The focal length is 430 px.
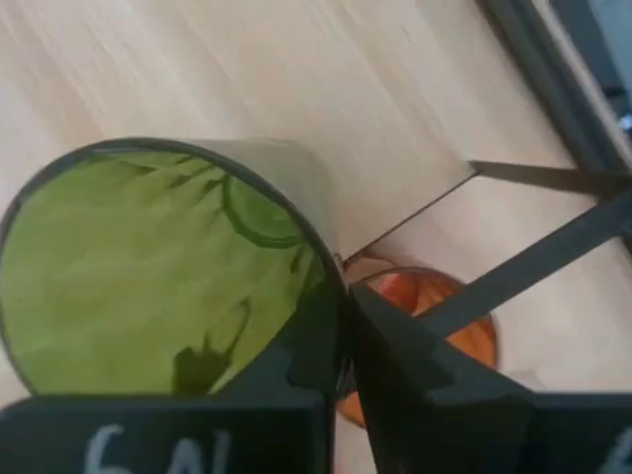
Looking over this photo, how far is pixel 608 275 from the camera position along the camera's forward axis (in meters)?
0.312

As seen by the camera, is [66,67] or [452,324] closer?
[452,324]

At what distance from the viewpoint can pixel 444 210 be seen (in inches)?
11.98

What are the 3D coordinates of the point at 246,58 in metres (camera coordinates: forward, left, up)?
(0.245, 0.040, 0.104)

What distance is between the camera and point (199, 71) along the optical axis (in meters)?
0.247

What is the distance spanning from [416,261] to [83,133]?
0.256 metres

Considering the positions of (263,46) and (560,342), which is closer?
(263,46)

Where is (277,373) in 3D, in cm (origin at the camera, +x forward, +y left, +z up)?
(6.0, 0.6, -1.9)

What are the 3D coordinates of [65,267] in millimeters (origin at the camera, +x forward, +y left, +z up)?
(122, 75, -9)

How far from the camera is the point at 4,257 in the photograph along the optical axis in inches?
4.25

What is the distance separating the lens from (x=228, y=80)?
0.248 meters

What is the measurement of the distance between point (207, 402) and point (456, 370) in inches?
1.64

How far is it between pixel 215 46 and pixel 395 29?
11.6cm

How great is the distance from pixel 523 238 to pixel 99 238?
0.913 feet

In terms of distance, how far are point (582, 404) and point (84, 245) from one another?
13.1 centimetres

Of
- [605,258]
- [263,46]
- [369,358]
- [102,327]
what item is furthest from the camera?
[605,258]

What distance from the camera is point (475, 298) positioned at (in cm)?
13.2

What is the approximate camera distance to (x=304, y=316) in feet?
0.266

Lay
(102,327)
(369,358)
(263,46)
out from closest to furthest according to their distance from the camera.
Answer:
(369,358), (102,327), (263,46)

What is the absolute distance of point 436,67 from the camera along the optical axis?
10.95 inches

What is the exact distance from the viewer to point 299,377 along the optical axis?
0.196 feet

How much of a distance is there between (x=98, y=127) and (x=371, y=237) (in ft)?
0.661

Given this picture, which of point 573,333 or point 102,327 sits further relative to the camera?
point 573,333
